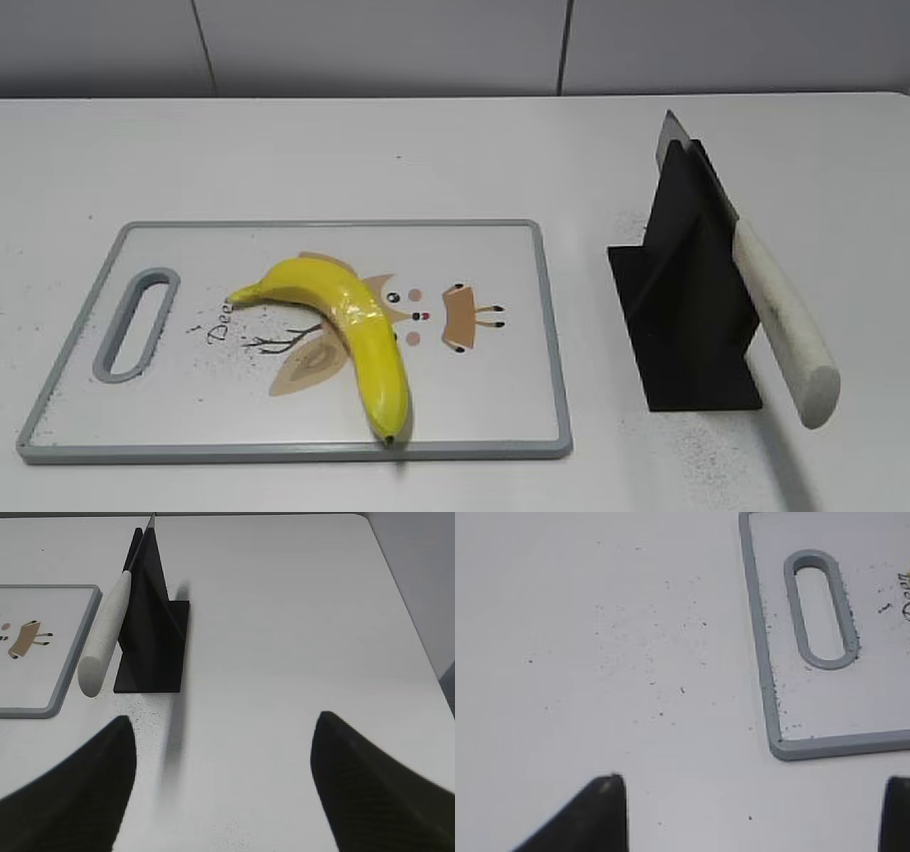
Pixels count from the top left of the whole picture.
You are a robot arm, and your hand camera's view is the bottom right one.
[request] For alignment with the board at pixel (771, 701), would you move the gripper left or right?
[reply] The answer is right.
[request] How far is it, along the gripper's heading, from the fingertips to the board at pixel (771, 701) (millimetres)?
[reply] Roughly 258 millimetres ahead of the tips.
